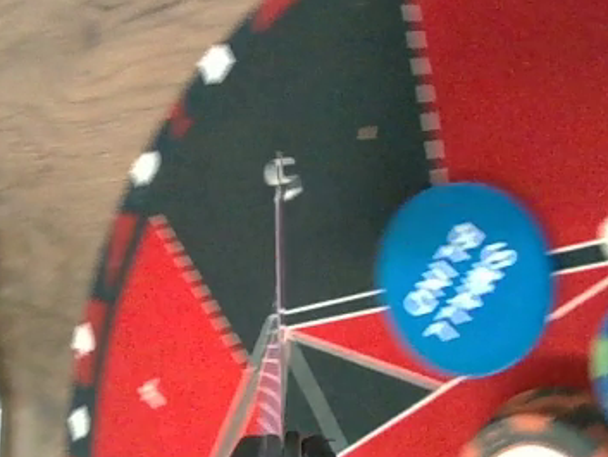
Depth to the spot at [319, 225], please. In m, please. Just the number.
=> 0.208
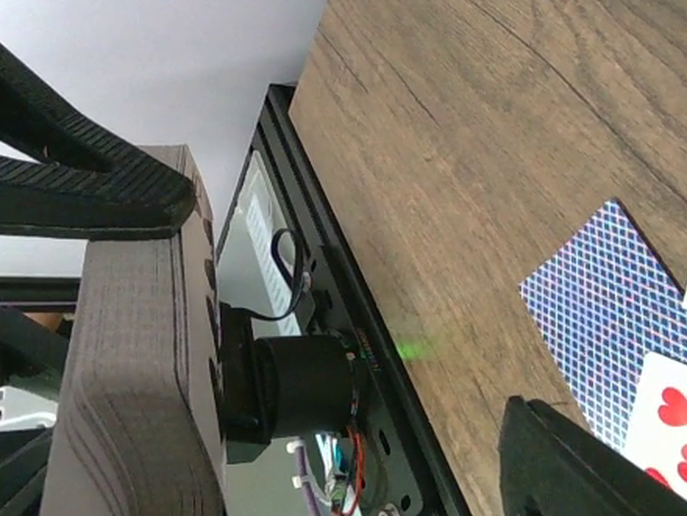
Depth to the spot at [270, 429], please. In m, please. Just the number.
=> 0.366
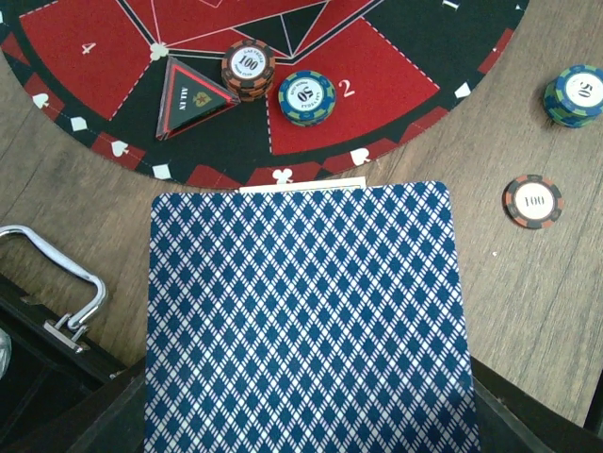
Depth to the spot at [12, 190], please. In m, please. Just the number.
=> 0.292
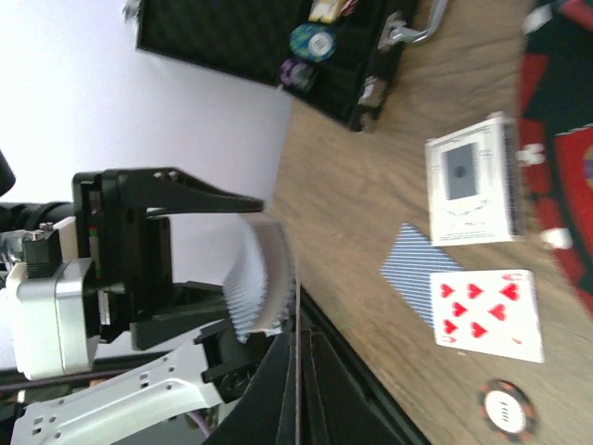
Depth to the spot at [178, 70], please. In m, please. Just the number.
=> 0.549
